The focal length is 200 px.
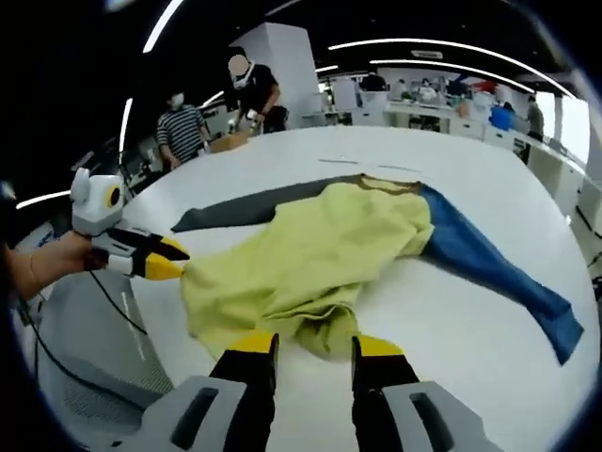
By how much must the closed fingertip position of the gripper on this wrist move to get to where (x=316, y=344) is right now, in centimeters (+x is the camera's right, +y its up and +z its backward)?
(-0.6, -3.6, -3.6)

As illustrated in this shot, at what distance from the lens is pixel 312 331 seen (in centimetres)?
16.9

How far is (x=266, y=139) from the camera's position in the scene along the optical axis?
1108mm

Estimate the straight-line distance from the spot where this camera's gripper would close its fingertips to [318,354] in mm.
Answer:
55

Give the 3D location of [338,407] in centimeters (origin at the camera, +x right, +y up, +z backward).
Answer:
(2.2, -13.1, -11.9)

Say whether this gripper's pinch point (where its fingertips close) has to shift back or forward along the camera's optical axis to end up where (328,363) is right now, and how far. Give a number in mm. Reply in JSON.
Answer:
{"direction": "forward", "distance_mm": 24}

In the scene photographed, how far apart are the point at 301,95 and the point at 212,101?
3.58 meters

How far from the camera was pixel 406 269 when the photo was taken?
0.688ft

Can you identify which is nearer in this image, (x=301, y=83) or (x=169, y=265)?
(x=169, y=265)

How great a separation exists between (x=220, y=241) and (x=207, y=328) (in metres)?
0.17

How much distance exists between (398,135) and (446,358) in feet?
2.81

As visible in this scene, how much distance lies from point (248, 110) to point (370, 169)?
1.44 meters

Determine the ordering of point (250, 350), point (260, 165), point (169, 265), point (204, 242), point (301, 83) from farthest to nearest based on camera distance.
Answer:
point (301, 83)
point (260, 165)
point (204, 242)
point (169, 265)
point (250, 350)

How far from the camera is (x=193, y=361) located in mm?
164

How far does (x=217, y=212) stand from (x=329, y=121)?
316.3cm

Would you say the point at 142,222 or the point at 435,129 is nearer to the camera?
the point at 142,222

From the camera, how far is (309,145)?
731 mm

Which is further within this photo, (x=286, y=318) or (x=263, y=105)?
(x=263, y=105)

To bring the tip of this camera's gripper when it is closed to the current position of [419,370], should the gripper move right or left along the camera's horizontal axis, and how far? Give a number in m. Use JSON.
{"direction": "right", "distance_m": 0.081}

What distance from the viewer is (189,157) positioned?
4.674 ft

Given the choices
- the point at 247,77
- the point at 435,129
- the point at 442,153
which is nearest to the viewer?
the point at 442,153

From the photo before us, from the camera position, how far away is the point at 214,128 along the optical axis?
15.055 ft

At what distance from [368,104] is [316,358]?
2.55m

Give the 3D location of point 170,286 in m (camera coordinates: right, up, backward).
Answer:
(-0.229, -0.072, -0.261)

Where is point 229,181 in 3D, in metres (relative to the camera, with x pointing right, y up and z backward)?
(-0.261, 0.198, -0.583)

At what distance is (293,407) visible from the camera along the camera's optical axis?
0.405 ft

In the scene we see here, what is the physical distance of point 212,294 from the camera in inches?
7.71
